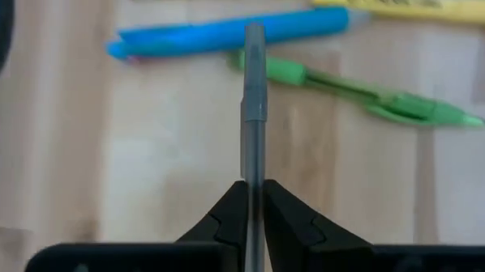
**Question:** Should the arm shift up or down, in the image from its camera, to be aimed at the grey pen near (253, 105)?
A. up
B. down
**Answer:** A.

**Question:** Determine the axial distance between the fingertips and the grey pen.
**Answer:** 0.4 inches

